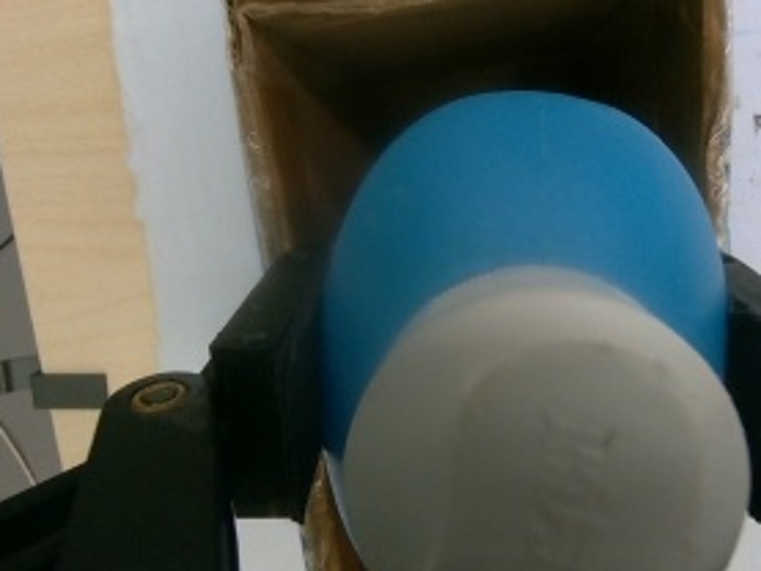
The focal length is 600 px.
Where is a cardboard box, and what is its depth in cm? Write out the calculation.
Location: (405, 12)
Opposite edges: (237, 84), (724, 45)
Size in the image = sqrt((724 - 237)**2 + (84 - 45)**2) = 489 px
True size ~ 9.9 cm
Distance = focal length * true size / size in the image = 600 * 9.9 / 489 = 12.1 cm
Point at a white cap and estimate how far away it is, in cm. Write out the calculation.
Location: (545, 448)
Opposite edges: (355, 418), (737, 418)
Size in the image = 737 - 355 = 382 px
True size ~ 3.8 cm
Distance = focal length * true size / size in the image = 600 * 3.8 / 382 = 6.0 cm
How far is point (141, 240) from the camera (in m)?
0.32
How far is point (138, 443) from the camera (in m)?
0.06
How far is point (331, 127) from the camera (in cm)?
18.2
